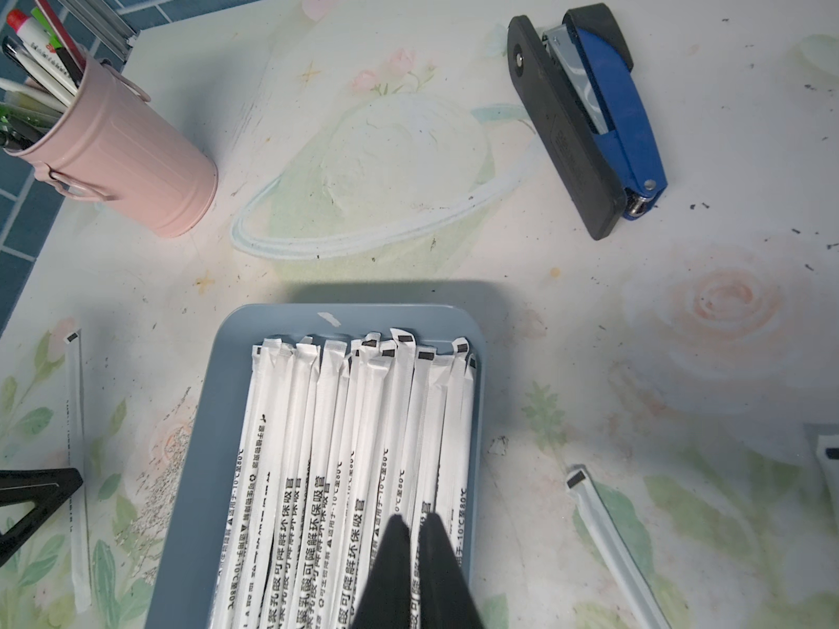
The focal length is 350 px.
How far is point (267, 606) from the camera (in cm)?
21.5
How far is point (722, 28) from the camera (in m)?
0.233
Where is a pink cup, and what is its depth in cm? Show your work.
Pixel: (111, 151)
Opposite edges: (90, 201), (162, 118)
Span in the image = √((162 - 90)² + (201 - 118)²) = 110 px
True span ≈ 8.8 cm
Distance from the camera = focal length × true span / span in the image = 350 × 8.8 / 110 = 28.0 cm
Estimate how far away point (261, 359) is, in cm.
26.3
